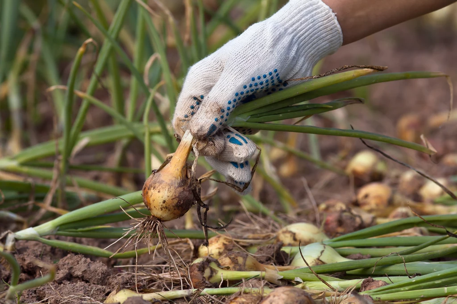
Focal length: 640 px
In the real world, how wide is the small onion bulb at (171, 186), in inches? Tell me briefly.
1.8 inches
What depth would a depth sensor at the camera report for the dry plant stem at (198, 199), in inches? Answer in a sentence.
The dry plant stem at (198, 199) sits about 25.3 inches away.
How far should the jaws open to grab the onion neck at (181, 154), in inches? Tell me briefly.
Around 0.6 inches across.
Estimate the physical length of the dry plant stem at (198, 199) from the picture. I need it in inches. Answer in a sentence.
I'd guess 4.0 inches.
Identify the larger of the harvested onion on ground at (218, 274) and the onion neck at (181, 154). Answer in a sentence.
That would be the harvested onion on ground.
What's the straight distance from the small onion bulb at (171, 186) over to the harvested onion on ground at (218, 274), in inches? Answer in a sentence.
It's about 4.1 inches.
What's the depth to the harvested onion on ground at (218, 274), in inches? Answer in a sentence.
I'd say 25.6 inches.
